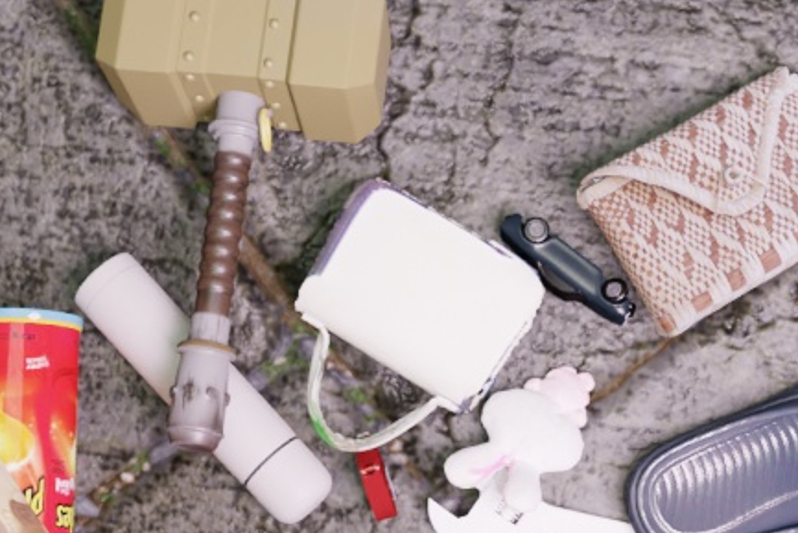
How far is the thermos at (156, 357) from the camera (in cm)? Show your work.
Edge pixels: (93, 269), (315, 509)
Real size across the view ≈ 23.0 cm
Size in the image = √((315 - 93)² + (509 - 269)²) = 327 px
Focal length ≈ 1690 px
Distance from the camera = focal length × real size / size in the image = 1690 × 23.0 / 327 = 118.9 cm
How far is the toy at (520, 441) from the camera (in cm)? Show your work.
Edge pixels: (591, 375), (502, 507)
Real size across the view ≈ 11.0 cm
Size in the image = √((591 - 502)² + (507 - 375)²) = 159 px
Distance from the camera = focal length × real size / size in the image = 1690 × 11.0 / 159 = 116.9 cm
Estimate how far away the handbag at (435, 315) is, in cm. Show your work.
Edge pixels: (459, 224), (335, 449)
Real size across the view ≈ 17.8 cm
Size in the image = √((459 - 335)² + (449 - 224)²) = 257 px
Distance from the camera = focal length × real size / size in the image = 1690 × 17.8 / 257 = 117.1 cm
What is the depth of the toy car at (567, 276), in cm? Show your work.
Edge pixels: (501, 220), (631, 317)
Real size across the view ≈ 11.3 cm
Size in the image = √((631 - 501)² + (317 - 220)²) = 162 px
Distance from the camera = focal length × real size / size in the image = 1690 × 11.3 / 162 = 117.9 cm
